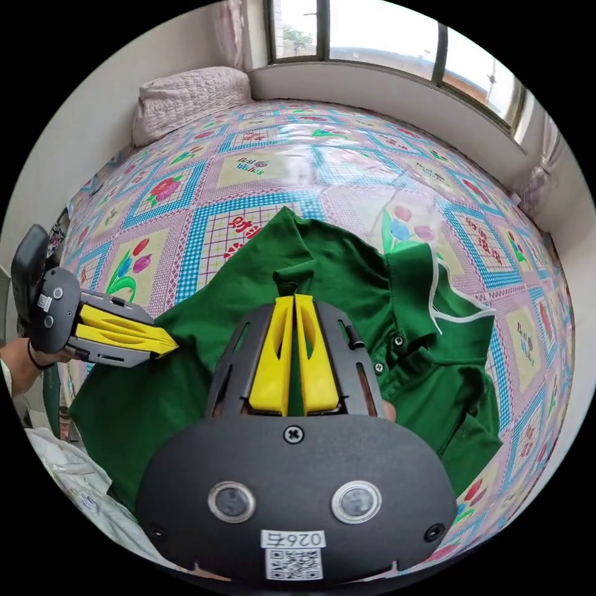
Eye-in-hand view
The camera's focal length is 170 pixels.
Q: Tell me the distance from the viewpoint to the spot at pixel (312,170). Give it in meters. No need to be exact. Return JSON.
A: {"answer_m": 0.36}
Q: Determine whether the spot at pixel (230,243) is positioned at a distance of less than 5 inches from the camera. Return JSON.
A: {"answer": false}
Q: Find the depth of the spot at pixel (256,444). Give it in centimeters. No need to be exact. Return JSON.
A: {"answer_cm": 4}
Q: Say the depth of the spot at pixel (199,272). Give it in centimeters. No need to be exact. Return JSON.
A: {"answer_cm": 25}
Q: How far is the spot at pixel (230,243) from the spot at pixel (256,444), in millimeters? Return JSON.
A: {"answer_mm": 290}
